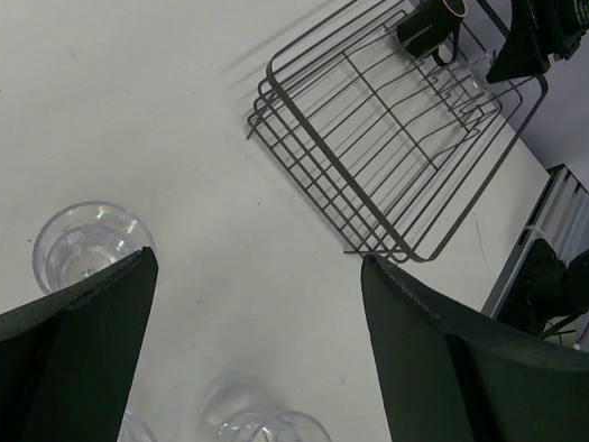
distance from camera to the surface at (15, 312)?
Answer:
Estimated at 9.0 centimeters.
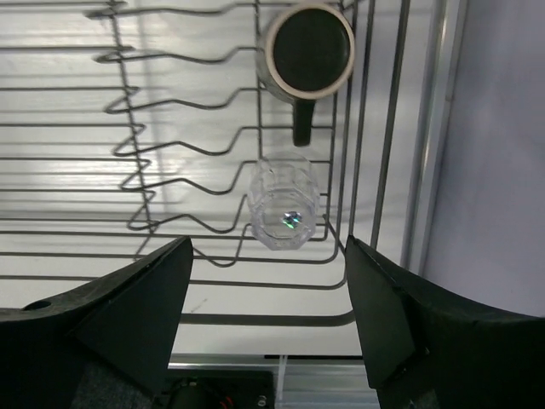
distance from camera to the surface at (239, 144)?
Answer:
Estimated at 30.3 centimeters.
